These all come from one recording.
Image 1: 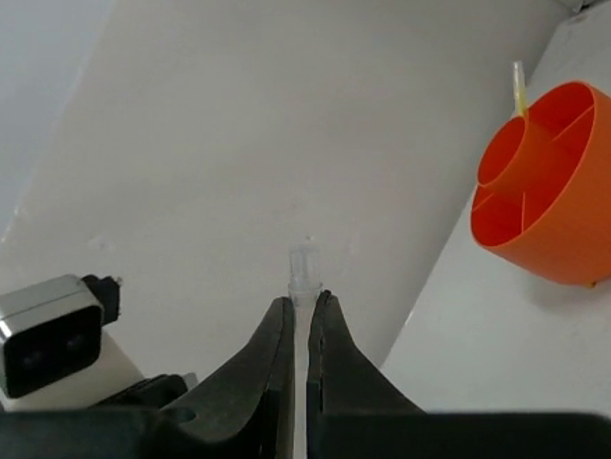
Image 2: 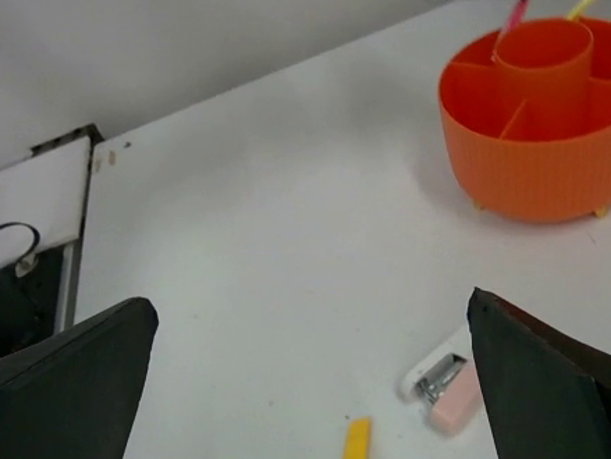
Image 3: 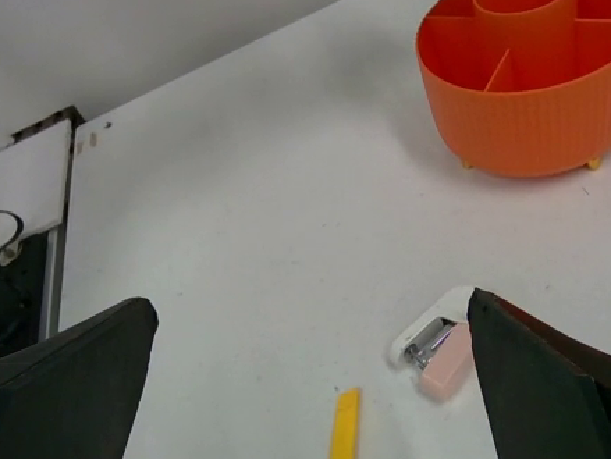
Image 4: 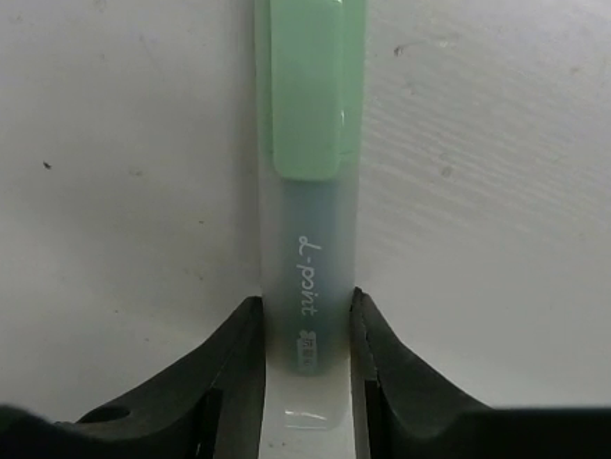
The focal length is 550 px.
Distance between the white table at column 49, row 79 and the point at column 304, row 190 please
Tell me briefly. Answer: ~6.9 centimeters
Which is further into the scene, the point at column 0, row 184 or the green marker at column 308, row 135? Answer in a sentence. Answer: It's the point at column 0, row 184.
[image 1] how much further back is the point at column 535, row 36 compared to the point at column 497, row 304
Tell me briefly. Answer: Roughly 20.8 centimeters farther from the camera.
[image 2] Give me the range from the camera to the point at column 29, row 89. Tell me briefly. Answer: Estimated at 68.1 centimeters.
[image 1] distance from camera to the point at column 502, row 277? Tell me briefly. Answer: 57.2 centimeters.
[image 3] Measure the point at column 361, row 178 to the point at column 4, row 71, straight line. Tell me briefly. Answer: Looks like 47.3 centimeters.
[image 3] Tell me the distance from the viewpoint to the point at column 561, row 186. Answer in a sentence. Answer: I'd estimate 37.9 centimeters.
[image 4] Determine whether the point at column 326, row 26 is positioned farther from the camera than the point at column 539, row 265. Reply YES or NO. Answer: NO
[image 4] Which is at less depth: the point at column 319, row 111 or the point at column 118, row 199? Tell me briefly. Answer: The point at column 319, row 111.
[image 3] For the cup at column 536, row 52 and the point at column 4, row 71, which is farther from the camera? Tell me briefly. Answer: Probably the point at column 4, row 71.
